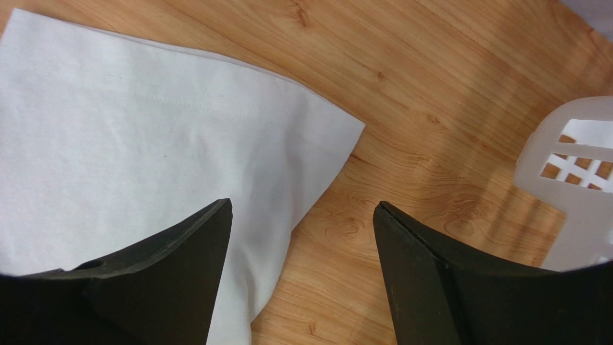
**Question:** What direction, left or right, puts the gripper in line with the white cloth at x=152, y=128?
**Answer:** The white cloth at x=152, y=128? left.

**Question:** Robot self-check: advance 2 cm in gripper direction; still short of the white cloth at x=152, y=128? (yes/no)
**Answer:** Yes.

